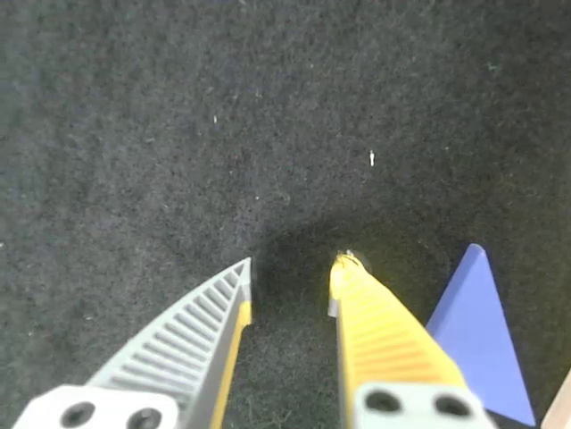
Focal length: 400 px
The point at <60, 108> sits 12.0cm from the camera.
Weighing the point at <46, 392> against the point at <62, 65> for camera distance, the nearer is the point at <62, 65>.
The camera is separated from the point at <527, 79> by 11.7cm.
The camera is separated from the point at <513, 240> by 12.7cm.
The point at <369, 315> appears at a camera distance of 9.9cm.
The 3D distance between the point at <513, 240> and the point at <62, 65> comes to 14.5cm.
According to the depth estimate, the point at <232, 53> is 11.6cm from the camera.
